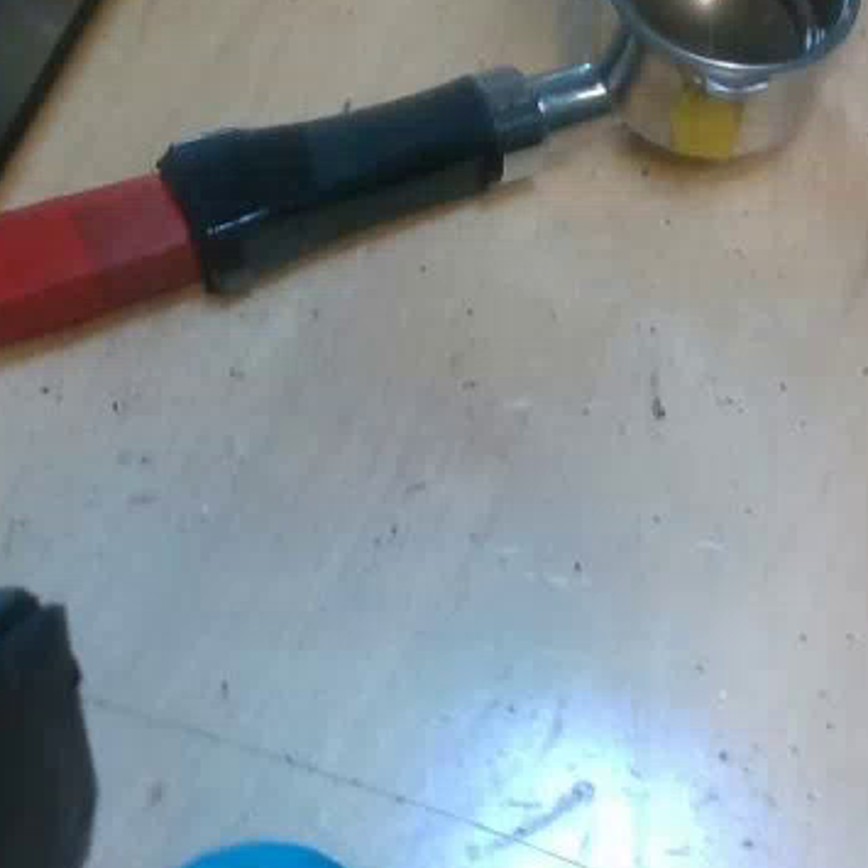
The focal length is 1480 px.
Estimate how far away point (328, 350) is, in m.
0.325
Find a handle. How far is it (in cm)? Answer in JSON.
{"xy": [272, 194], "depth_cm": 31.0}
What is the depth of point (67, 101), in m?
0.347
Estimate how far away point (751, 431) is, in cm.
32.5
